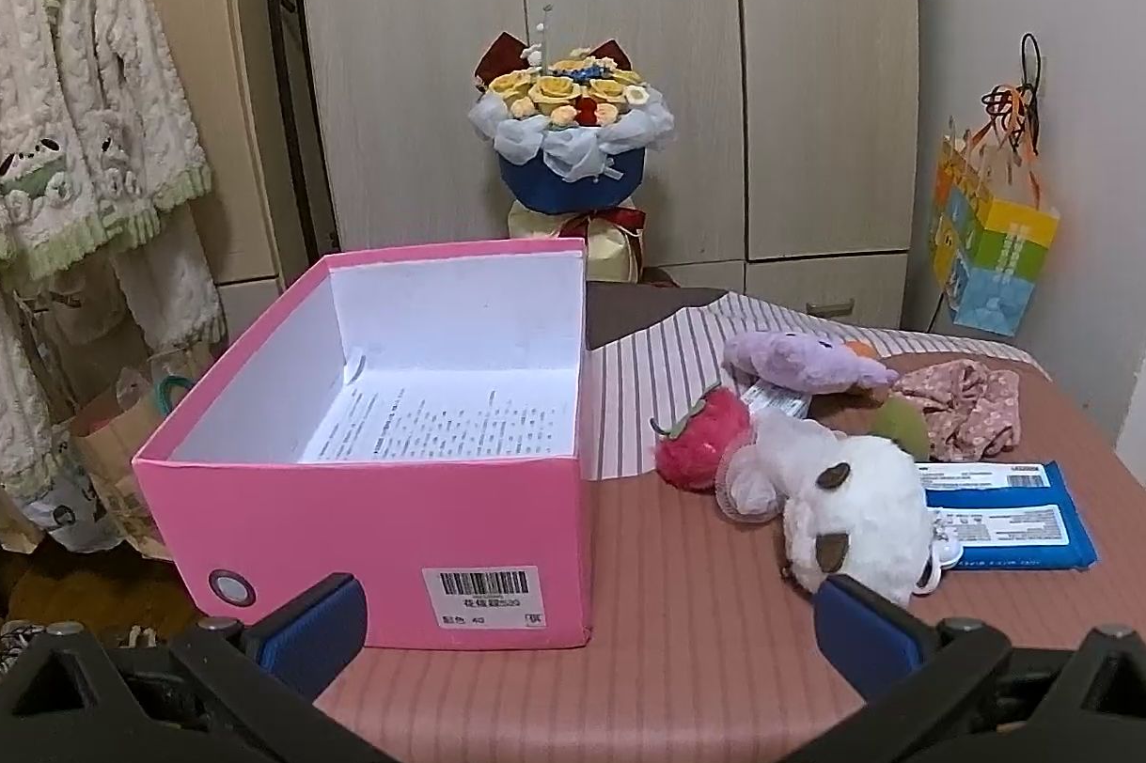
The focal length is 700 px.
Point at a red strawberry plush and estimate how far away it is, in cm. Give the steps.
Location: (687, 453)
Edge pixels: (656, 469), (748, 416)
Size in pixels = sqrt((748 - 656)^2 + (469 - 416)^2) = 106 px
Actual size: about 6.5 cm
Distance = focal length * actual size / size in pixels = 700 * 6.5 / 106 = 42.9 cm
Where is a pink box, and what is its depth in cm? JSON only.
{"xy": [395, 428], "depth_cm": 49.9}
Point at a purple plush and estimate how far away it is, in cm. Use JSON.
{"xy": [792, 360], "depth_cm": 44.1}
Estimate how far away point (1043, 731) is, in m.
0.059
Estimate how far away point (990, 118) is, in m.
0.850
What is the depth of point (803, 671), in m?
0.299
